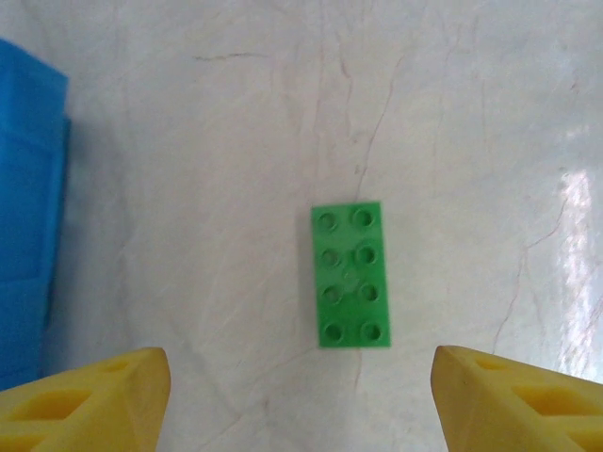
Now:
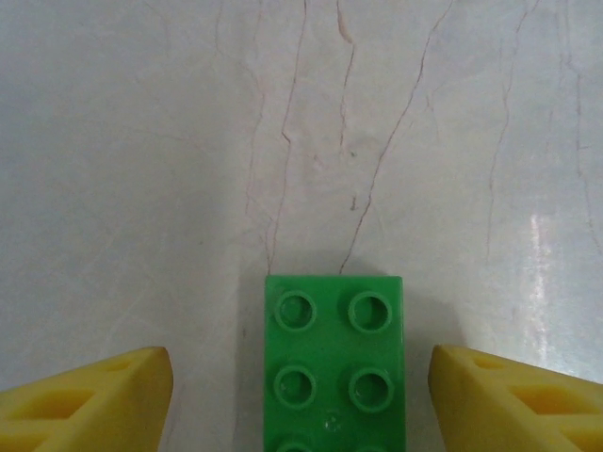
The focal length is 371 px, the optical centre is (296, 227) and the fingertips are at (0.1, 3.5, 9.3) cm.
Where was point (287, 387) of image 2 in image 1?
[325, 259]
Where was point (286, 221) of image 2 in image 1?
[319, 182]
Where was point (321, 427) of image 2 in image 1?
[344, 276]
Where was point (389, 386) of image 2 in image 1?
[376, 251]
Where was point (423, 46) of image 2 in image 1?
[391, 76]
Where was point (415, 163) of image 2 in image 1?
[391, 143]
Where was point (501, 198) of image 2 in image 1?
[440, 159]
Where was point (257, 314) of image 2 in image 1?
[306, 232]
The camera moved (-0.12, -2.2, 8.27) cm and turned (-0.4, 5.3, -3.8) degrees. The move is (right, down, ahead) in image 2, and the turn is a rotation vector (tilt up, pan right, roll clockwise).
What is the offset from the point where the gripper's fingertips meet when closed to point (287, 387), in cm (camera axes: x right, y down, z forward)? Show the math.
In image 1: (325, 259)
Lens distortion: small
With the camera's turn undone = (325, 259) rotated by (0.4, -5.3, 3.8) degrees = (289, 257)
Shift in y = 257 - 387 = -130 px
Pixels from centre = 257 - 227 = 30 px
Depth = (focal length * move down - pixels from centre * move ahead) / shift = (371 * (-2.2) - 30 * 8.27) / (-130) = (-816.2 - 248.1) / (-130) = -1064.3 / (-130) = 8.2 cm
Right of the camera = (x - centre x) * depth / focal length = (287 - 296) * 8.2 / 371 = -0.2 cm
Down from the camera = (y - centre y) * depth / focal length = (387 - 227) * 8.2 / 371 = 3.5 cm
From the fingertips = (right, down, depth) - fingertips = (-0.2, 3.5, 8.2) - (0.1, 3.5, 9.3) = (-0.3, 0.0, -1.1) cm
Is that point where the fingertips would close? yes
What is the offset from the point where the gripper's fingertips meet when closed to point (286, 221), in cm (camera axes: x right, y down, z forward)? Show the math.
In image 1: (319, 182)
Lens distortion: small
With the camera's turn undone = (319, 182) rotated by (0.4, -5.3, 3.8) degrees = (288, 180)
Shift in y = 180 - 221 = -41 px
Pixels from centre = 180 - 227 = -47 px
Depth = (focal length * move down - pixels from centre * move ahead) / shift = (371 * (-2.2) - (-47) * 8.27) / (-41) = (-816.2 - (-388.69)) / (-41) = -427.51 / (-41) = 10.4 cm
Right of the camera = (x - centre x) * depth / focal length = (286 - 296) * 10.4 / 371 = -0.3 cm
Down from the camera = (y - centre y) * depth / focal length = (221 - 227) * 10.4 / 371 = -0.2 cm
From the fingertips = (right, down, depth) - fingertips = (-0.3, -0.2, 10.4) - (0.1, 3.5, 9.3) = (-0.4, -3.7, 1.1) cm
Is that point where the fingertips would close? no
